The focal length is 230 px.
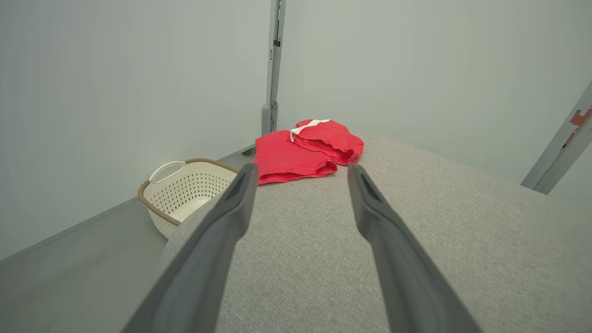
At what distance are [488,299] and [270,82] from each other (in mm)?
947

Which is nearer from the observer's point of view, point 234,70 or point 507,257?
point 507,257

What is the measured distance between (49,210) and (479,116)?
1.141m

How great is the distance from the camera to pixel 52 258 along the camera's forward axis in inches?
20.70

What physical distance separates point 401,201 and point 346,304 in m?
0.173

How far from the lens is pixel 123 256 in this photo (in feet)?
1.883

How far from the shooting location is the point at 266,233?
0.268 meters

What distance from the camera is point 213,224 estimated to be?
7.4 cm

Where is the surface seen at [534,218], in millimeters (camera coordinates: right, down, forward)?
(355, 89, 319)

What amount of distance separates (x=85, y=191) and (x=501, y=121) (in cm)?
112.2

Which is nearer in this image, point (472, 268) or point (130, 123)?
point (472, 268)

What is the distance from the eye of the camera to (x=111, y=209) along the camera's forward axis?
1.938 ft

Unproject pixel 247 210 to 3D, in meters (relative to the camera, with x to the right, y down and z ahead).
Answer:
(-0.018, 0.020, 0.086)

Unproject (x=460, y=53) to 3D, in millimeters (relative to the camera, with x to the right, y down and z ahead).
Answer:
(477, -305, 638)

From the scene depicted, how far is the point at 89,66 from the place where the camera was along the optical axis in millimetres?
445

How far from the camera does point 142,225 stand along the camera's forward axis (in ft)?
2.166

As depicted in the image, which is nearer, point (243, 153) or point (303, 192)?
point (303, 192)

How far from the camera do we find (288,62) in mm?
973

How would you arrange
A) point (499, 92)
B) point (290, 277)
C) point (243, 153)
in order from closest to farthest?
point (290, 277) → point (499, 92) → point (243, 153)

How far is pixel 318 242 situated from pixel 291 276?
0.049m

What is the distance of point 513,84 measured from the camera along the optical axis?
0.595m

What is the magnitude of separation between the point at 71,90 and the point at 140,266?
0.433 meters

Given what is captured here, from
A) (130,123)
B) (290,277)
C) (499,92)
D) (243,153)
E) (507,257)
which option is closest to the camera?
(290,277)
